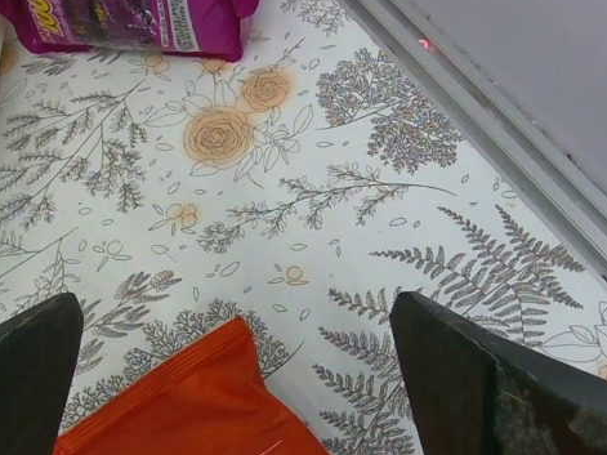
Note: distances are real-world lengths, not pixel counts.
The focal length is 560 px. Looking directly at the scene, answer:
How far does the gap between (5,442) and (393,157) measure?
0.245 meters

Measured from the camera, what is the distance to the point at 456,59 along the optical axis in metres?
0.345

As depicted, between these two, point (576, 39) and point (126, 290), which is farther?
point (576, 39)

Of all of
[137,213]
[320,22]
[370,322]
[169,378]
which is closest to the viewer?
[169,378]

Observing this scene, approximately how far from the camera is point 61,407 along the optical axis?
0.422ft

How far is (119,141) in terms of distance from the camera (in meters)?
0.311

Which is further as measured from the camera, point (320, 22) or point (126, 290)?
point (320, 22)

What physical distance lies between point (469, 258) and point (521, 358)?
186 mm

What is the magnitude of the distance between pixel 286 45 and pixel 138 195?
0.425ft

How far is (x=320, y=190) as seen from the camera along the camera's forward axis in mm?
297

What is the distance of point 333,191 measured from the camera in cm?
29.7

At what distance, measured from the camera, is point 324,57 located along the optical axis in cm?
33.6

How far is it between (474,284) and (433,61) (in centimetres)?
14.2

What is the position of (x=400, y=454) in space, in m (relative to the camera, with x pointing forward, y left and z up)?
(0.242, -0.041, -0.097)

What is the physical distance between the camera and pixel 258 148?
1.013 feet

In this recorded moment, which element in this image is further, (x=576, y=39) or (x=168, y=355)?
(x=576, y=39)

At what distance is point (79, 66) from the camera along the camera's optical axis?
0.336 metres

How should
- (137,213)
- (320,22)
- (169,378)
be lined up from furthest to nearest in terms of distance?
(320,22) > (137,213) > (169,378)

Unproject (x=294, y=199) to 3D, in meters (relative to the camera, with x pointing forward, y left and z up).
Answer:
(0.295, 0.006, 0.015)

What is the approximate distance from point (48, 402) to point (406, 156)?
23.1 cm

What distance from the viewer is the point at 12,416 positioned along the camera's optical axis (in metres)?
0.100

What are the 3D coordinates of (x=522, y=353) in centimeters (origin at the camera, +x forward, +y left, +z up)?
(10.3, -3.9, -2.3)

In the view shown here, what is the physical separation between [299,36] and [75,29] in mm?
133
